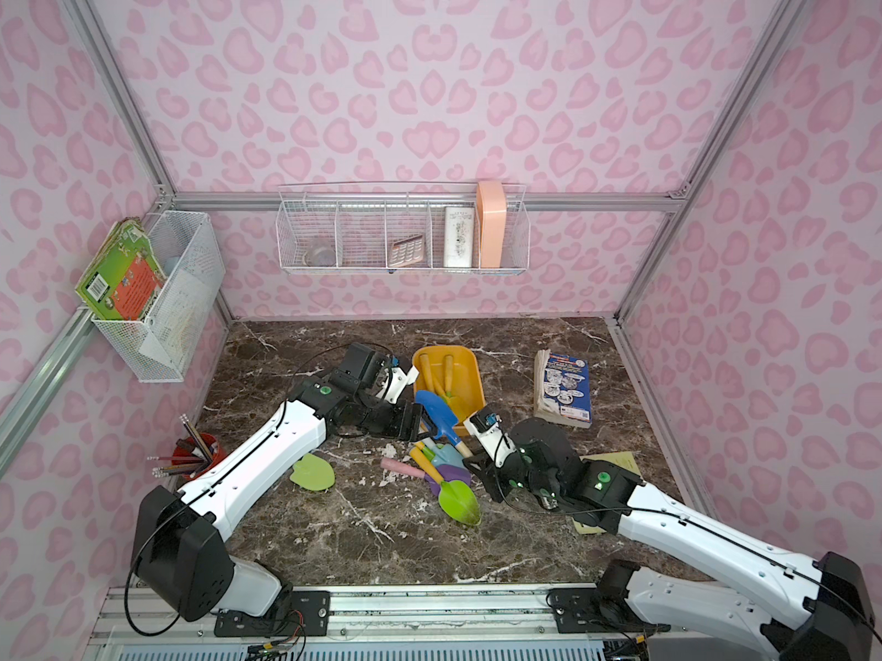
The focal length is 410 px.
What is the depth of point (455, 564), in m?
0.805
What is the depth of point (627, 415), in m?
1.019
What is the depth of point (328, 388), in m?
0.580
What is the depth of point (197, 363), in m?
1.133
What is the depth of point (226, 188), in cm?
96.8
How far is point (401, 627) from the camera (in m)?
0.739
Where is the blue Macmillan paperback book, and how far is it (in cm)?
(561, 384), 104.2 cm
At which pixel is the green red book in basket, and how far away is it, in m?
(124, 278), 0.734 m
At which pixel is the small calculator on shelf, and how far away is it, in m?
(410, 250), 0.955 m
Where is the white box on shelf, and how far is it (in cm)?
(459, 221), 93.7 cm
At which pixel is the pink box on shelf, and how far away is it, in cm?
(491, 207), 82.8 cm
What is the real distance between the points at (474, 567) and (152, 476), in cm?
63.1
